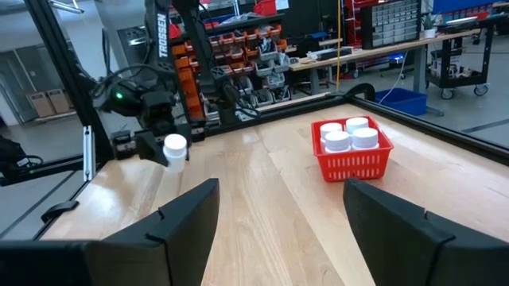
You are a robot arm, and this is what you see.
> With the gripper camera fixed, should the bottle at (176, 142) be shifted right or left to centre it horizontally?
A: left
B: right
B: right
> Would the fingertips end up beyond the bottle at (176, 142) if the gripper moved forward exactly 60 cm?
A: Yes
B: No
A: Yes
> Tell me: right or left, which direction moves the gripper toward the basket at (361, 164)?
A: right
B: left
A: right
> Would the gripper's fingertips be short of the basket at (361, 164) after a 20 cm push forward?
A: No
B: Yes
B: Yes
